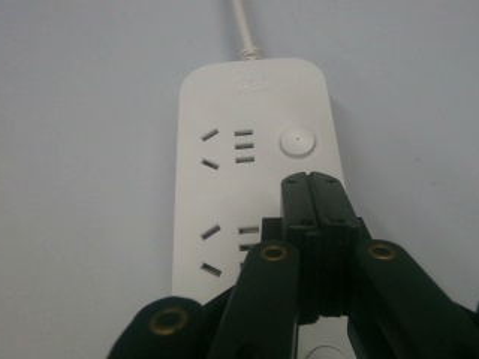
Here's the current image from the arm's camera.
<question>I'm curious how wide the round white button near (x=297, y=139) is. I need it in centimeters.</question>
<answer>Looks like 1.4 cm.</answer>
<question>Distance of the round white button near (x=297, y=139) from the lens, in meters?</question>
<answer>I'd estimate 0.133 m.</answer>
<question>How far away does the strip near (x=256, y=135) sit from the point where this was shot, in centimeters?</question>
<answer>Approximately 13.5 cm.</answer>
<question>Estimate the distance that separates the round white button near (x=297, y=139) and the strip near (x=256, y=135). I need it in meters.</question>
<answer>They're about 0.017 m apart.</answer>
